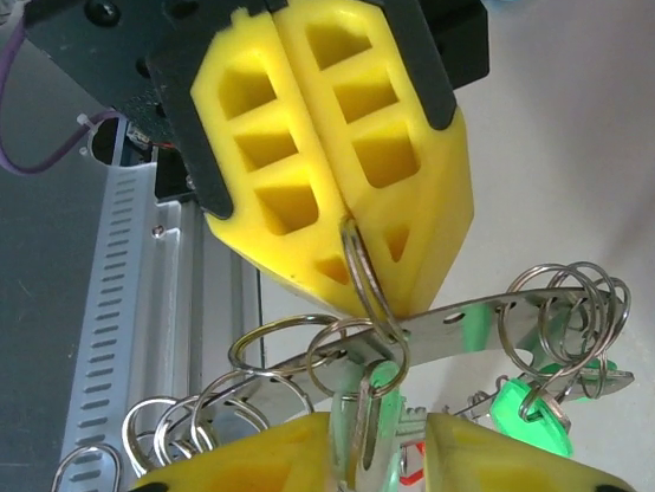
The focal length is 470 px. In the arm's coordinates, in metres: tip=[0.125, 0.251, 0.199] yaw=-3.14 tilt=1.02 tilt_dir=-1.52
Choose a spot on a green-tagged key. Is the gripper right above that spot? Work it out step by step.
Green-tagged key: pixel (368, 453)
Spot straight below the gripper: (382, 434)
Offset right in the picture ≈ -0.002 m
Offset up in the picture ≈ -0.004 m
Picture right, in the arm's axes = (cos(yaw), sin(yaw)) = (cos(-3.14), sin(-3.14)) = (-1.000, -0.002)
Picture up, in the arm's axes = (-sin(yaw), cos(yaw)) = (0.002, -1.000)
Move = offset right × picture right + offset up × picture up = -0.002 × (-1.000, -0.002) + (-0.004) × (0.002, -1.000) = (0.002, 0.004) m
Goal = tip + move = (0.125, 0.251) + (0.002, 0.004) = (0.127, 0.255) m
Length of the move = √(0.002² + 0.004²) = 0.004 m
Lined up (within 0.02 m)? 0.004 < 0.02, so yes
